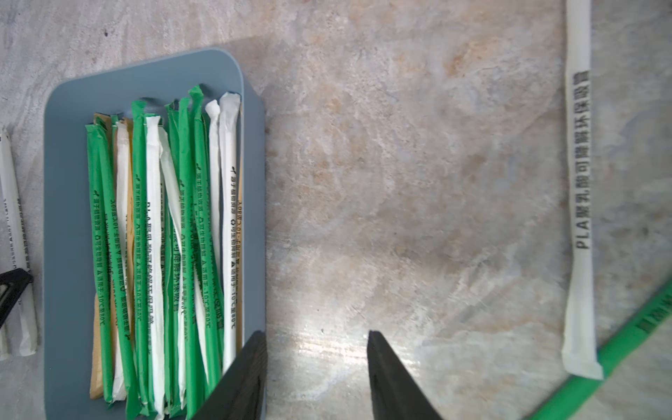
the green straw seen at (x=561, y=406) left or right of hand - right
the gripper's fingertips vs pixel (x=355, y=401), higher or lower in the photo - higher
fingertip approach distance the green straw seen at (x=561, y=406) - 1.1 centimetres
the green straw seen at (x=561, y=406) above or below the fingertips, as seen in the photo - below
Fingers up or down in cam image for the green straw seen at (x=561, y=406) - down
